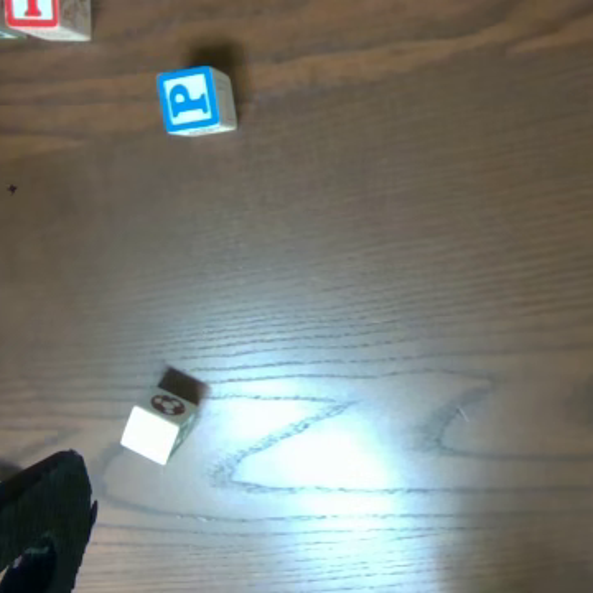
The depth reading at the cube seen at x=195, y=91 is 27.1 centimetres.
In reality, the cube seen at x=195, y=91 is 3.7 centimetres wide.
